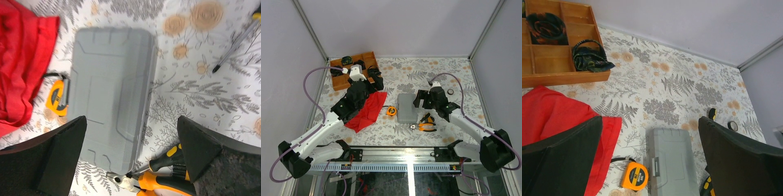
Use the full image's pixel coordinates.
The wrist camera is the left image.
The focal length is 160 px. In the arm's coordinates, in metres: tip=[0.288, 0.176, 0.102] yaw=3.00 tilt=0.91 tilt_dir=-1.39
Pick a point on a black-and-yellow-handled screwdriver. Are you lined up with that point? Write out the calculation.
Black-and-yellow-handled screwdriver: pixel (169, 157)
Spot straight below the gripper: (156, 110)
Offset right in the picture ≈ 0.022 m
Offset up in the picture ≈ -0.061 m
Picture right, in the arm's axes = (cos(yaw), sin(yaw)) = (cos(3.00), sin(3.00)) = (-0.990, 0.141)
Picture up, in the arm's axes = (-sin(yaw), cos(yaw)) = (-0.141, -0.990)
Move = offset right × picture right + offset up × picture up = 0.022 × (-0.990, 0.141) + (-0.061) × (-0.141, -0.990) = (-0.013, 0.063) m
New position = tip + move = (0.288, 0.176) + (-0.013, 0.063) = (0.275, 0.239) m
Distance to move = √((-0.013)² + 0.063²) = 0.064 m
Lined up (within 0.02 m)? 0.064 ≥ 0.02, so no
